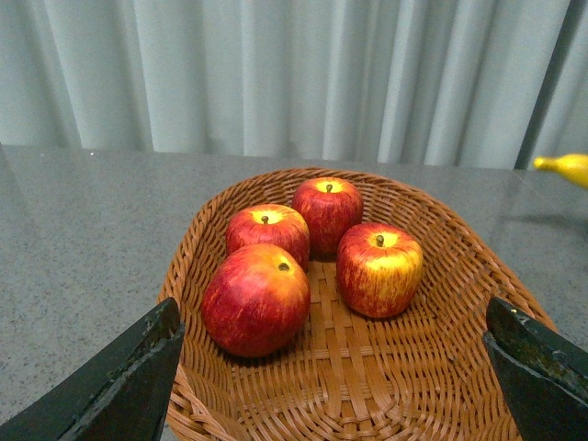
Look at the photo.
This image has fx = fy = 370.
Input: The apple basket seen at (409, 376) is the target. How far do I shift sideways and vertically to align (cm)?
Output: 7.0 cm to the right and 14.4 cm down.
Input: How far apart are the jaw tips and the red apple seen at (274, 224) (cm)?
Output: 19.6 cm.
Input: How far does the arm still need to advance before the fingertips are even with the apple basket seen at (409, 376) (cm)?
Output: 8.7 cm.
